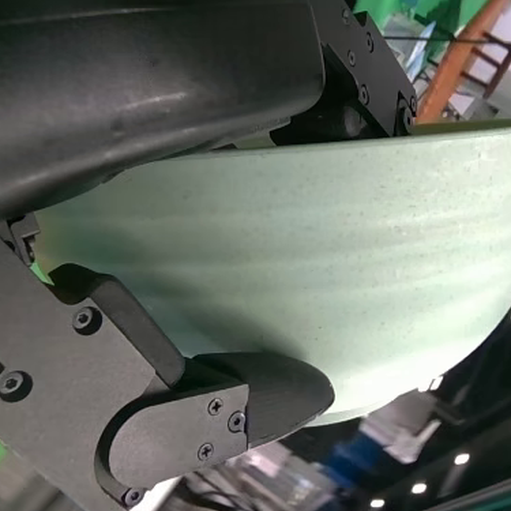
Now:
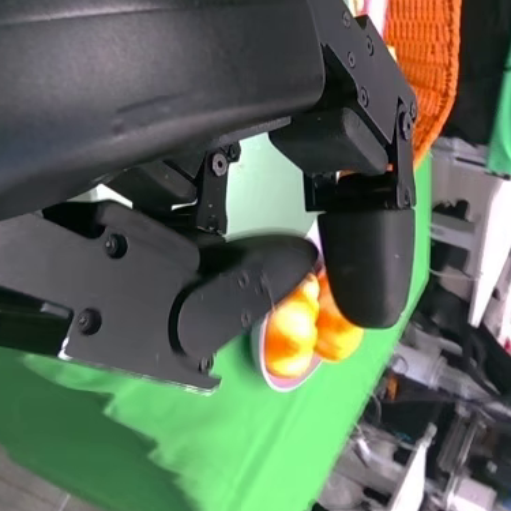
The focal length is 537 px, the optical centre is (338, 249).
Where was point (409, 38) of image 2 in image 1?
out of view
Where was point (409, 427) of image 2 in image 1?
hidden
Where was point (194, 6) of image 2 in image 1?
on the gripper
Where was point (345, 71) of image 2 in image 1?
on the gripper
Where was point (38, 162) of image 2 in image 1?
on the gripper
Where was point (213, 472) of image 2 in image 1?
out of view
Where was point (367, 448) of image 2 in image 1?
hidden
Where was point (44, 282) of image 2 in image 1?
on the gripper
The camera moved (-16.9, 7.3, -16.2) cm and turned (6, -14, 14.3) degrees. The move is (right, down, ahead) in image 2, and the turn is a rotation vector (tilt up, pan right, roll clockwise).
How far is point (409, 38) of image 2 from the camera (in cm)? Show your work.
Match in image 1: out of view, so can't triangulate
Estimated depth ≈ 50.2 cm
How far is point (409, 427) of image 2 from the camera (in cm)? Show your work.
Match in image 1: hidden, so can't triangulate
Estimated depth ≈ 334.0 cm
